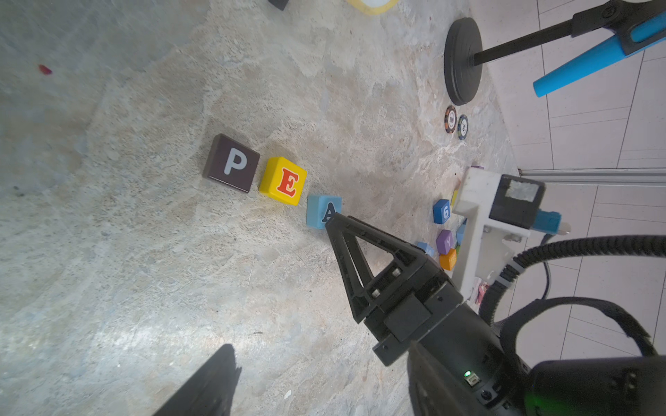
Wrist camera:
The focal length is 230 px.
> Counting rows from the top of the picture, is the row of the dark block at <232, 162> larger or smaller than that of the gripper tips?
smaller
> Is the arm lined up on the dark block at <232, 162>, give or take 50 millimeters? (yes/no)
no
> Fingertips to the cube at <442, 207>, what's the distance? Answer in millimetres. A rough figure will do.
350 millimeters
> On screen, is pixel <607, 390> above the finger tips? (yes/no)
no
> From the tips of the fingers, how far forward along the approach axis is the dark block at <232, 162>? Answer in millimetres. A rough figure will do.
95 millimeters
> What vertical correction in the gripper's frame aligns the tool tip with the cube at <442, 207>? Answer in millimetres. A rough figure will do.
68 millimeters down
